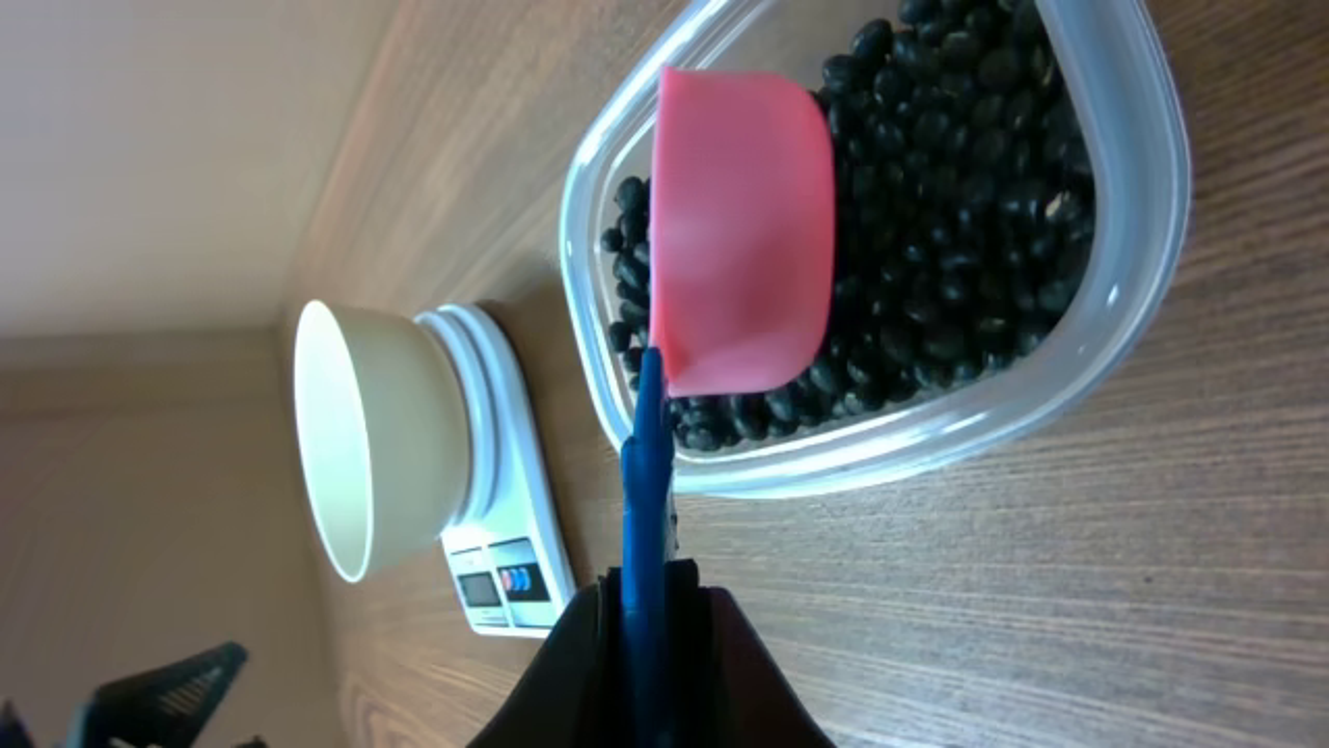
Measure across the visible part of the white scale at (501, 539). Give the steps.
Physical span ≈ 21.1 cm
Edge pixels: (444, 308), (526, 637)
Apparent span = √((526 - 444)² + (637 - 308)²) = 339 px
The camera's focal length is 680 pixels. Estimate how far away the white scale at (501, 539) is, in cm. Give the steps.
Depth = focal length · physical span / apparent span = 680 · 21.1 / 339 = 42.3 cm
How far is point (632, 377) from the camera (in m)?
0.212
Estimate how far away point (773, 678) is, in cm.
6.7
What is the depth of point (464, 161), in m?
0.449
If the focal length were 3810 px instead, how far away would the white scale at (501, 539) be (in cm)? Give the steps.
Depth = focal length · physical span / apparent span = 3810 · 21.1 / 339 = 237.1 cm
